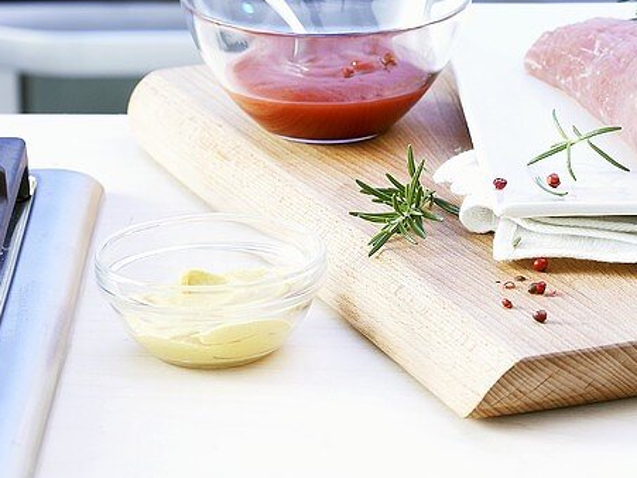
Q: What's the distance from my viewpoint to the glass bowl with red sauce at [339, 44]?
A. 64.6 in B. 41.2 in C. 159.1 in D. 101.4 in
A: A
